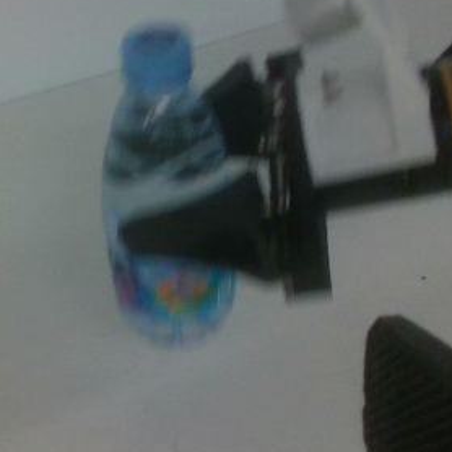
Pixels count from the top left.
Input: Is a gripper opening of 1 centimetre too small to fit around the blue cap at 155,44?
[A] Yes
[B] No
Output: [A]
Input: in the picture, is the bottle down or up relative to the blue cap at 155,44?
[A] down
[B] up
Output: [A]
